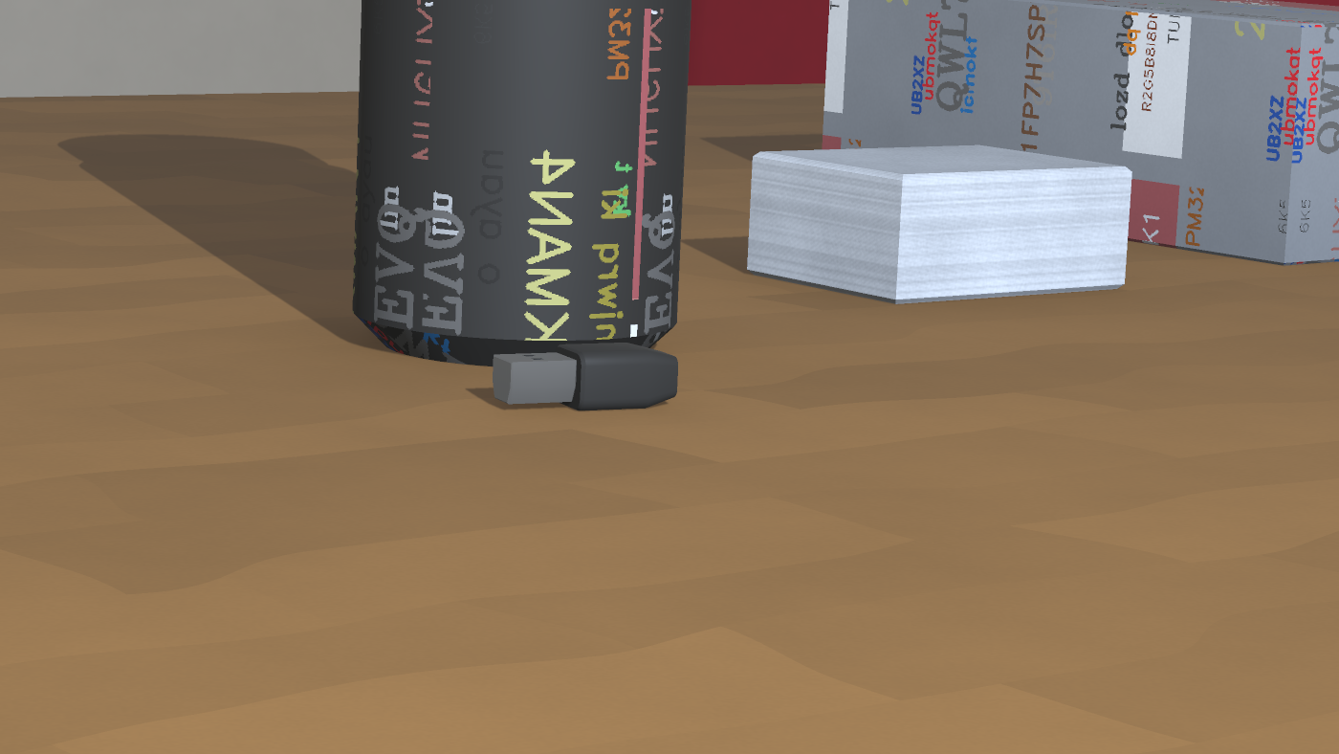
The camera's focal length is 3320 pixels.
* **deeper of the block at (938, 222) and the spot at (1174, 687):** block at (938, 222)
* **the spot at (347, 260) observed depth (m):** 0.735
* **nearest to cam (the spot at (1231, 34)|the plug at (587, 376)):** plug at (587, 376)
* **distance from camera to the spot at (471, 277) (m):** 0.591
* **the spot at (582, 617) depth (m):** 0.411
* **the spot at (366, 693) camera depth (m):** 0.371
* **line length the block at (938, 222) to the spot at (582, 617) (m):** 0.310
